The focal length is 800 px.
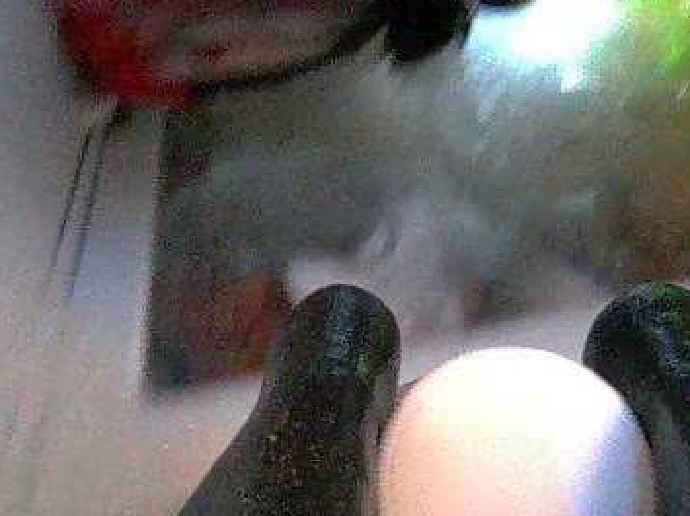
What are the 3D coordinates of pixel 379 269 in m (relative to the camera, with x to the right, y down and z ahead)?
(0.015, 0.005, 0.336)

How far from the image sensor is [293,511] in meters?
0.063

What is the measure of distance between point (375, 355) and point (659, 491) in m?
0.032

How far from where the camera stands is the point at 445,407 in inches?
3.11

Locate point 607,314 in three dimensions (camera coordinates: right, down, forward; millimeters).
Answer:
(31, 7, 92)

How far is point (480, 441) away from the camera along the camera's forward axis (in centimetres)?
7.6

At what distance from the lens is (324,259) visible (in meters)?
0.336

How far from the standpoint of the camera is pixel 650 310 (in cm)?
8.6

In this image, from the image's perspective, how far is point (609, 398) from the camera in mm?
77

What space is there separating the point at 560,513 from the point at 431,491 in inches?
0.48

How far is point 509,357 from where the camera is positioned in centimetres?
8.2

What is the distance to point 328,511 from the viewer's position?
63mm

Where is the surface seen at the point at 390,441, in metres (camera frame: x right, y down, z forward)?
(0.005, 0.018, 0.078)

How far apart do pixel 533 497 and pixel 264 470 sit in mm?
25

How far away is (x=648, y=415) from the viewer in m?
0.076
